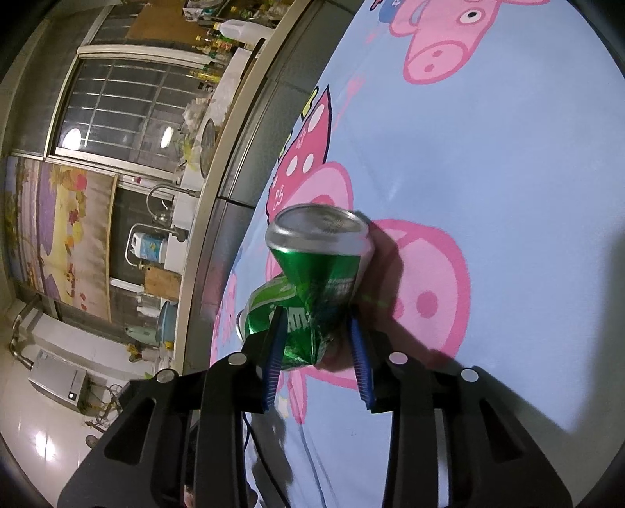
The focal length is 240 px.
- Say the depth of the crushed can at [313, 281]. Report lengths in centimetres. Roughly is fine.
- 11 centimetres.
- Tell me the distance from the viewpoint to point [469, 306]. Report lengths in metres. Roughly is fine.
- 0.08 metres.
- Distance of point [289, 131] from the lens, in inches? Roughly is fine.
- 25 inches.
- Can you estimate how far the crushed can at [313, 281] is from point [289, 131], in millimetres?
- 637 millimetres.
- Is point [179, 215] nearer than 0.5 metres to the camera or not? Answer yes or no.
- No.
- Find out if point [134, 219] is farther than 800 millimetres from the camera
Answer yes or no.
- Yes.
